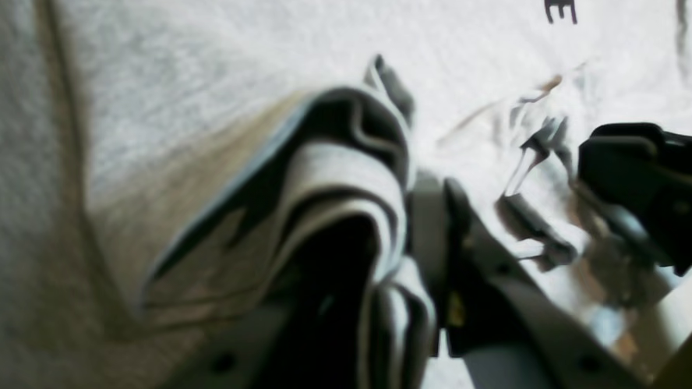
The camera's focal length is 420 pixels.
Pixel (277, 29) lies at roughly 7 inches from the camera.
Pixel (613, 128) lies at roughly 9 inches from the camera.
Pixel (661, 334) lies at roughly 10 inches from the camera.
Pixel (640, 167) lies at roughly 8 inches from the camera.
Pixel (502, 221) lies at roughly 8 inches from the camera.
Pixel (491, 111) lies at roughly 9 inches from the camera.
